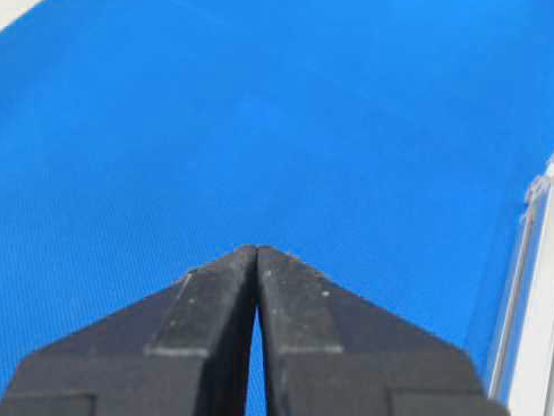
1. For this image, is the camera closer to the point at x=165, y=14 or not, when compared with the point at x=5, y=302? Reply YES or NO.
NO
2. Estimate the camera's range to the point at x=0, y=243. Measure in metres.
Its depth is about 0.27 m.
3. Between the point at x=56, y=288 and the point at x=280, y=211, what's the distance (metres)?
About 0.10 m apart.
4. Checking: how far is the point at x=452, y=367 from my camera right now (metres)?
About 0.08 m.
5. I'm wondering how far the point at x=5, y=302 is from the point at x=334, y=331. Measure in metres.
roughly 0.19 m
